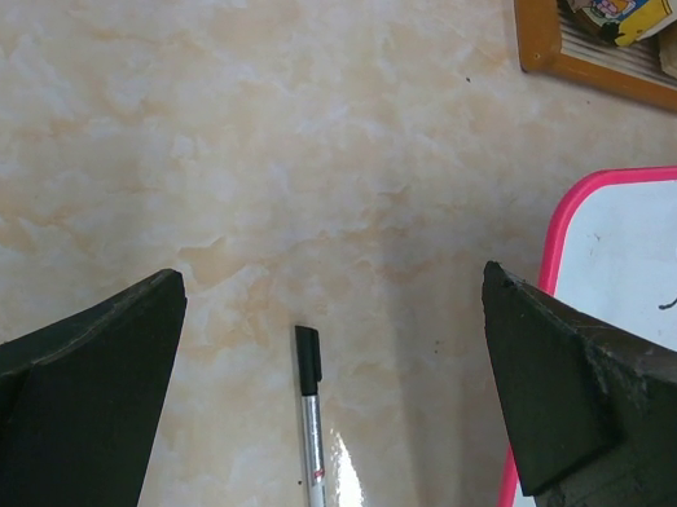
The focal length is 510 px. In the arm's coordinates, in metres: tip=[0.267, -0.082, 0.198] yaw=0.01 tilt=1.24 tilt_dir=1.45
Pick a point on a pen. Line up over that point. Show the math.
Pen: pixel (307, 336)
Spot straight below the gripper: (222, 340)
Offset right in the picture ~ 0.052 m
Offset up in the picture ~ 0.003 m
Picture right, in the arm's axes = (cos(yaw), sin(yaw)) = (cos(0.01), sin(0.01)) = (1.000, 0.010)
Picture up, in the arm's axes = (-sin(yaw), cos(yaw)) = (-0.010, 1.000)
Move = offset right * picture right + offset up * picture up = 0.052 * (1.000, 0.010) + 0.003 * (-0.010, 1.000) = (0.052, 0.004) m
New position = tip + move = (0.267, -0.082) + (0.052, 0.004) = (0.319, -0.078) m
Distance to move = sqrt(0.052**2 + 0.004**2) = 0.052 m
Already lined up (within 0.02 m)? 0.052 >= 0.02, so no
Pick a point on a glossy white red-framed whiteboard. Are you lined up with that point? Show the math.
Glossy white red-framed whiteboard: pixel (640, 239)
Spot straight below the gripper: (222, 340)
Offset right in the picture ~ 0.151 m
Offset up in the picture ~ 0.032 m
Picture right, in the arm's axes = (cos(yaw), sin(yaw)) = (cos(0.01), sin(0.01)) = (1.000, 0.010)
Picture up, in the arm's axes = (-sin(yaw), cos(yaw)) = (-0.010, 1.000)
Move = offset right * picture right + offset up * picture up = 0.151 * (1.000, 0.010) + 0.032 * (-0.010, 1.000) = (0.151, 0.034) m
New position = tip + move = (0.267, -0.082) + (0.151, 0.034) = (0.418, -0.048) m
Distance to move = sqrt(0.151**2 + 0.034**2) = 0.155 m
Lined up (within 0.02 m)? 0.155 >= 0.02, so no
